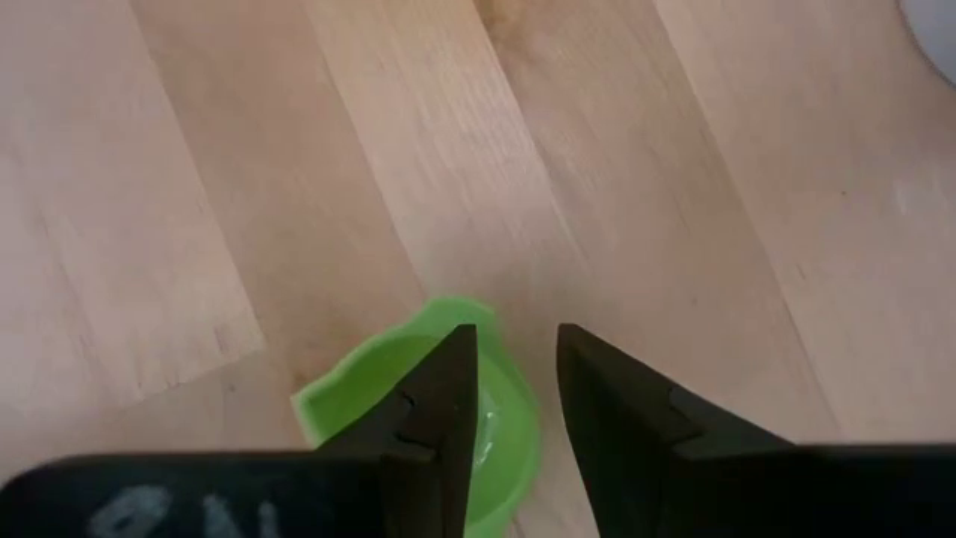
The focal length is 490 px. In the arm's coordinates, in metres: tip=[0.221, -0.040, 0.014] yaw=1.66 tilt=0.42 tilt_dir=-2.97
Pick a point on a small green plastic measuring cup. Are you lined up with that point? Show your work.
Small green plastic measuring cup: at (511, 434)
Going straight down, the gripper lands at: (521, 339)
Gap right in the picture: about -0.003 m
Gap up in the picture: about -0.027 m
Picture right, in the arm's axes = (cos(yaw), sin(yaw)) = (cos(1.66), sin(1.66)) = (-0.089, 0.996)
Picture up, in the arm's axes = (-sin(yaw), cos(yaw)) = (-0.996, -0.089)
Move = gap right * picture right + gap up * picture up = -0.003 * (-0.089, 0.996) + (-0.027) * (-0.996, -0.089) = (0.027, -0.001) m
Target = tip + move = (0.221, -0.040) + (0.027, -0.001) = (0.248, -0.041) m
Length of the move = sqrt(0.027^2 + (-0.001)^2) = 0.027 m
Lined up (within 0.02 m)? 0.027 >= 0.02, so no
